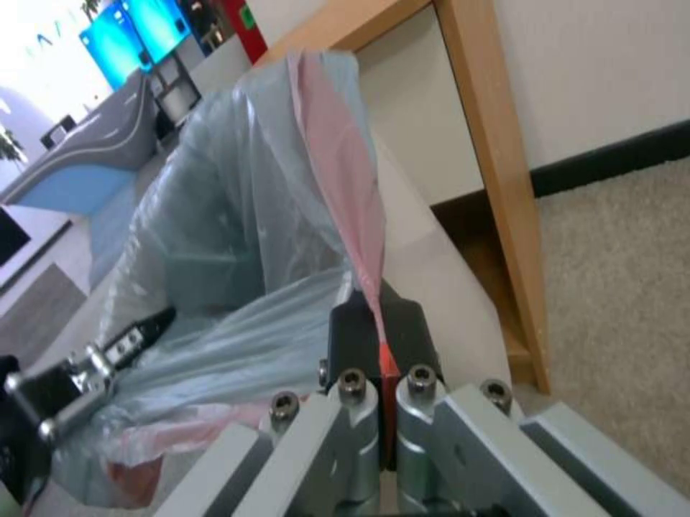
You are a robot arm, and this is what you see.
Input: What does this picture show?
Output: A robot gripper is pinching the reddish edge of a translucent plastic bag, with a second gripper at the left and a room behind.
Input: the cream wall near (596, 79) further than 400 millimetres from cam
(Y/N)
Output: Y.
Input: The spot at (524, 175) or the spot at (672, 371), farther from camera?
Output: The spot at (524, 175).
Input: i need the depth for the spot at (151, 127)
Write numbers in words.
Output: Four thousand seven hundred one millimetres.
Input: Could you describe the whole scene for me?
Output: A metal and black gripper in the foreground holds the reddish edge of a translucent, bluish-grey plastic bag, while another gripper sits at the left. To the right are a wooden frame, a pale wall with a dark baseboard and a speckled floor. In the upper left, bright blue screens and a curved grey piece of furniture can be seen.
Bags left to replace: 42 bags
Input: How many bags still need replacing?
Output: There are 42 bags left to replace.
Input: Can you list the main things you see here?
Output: Robot grippers, plastic bag, wooden frame, wall, speckled floor, blue screens
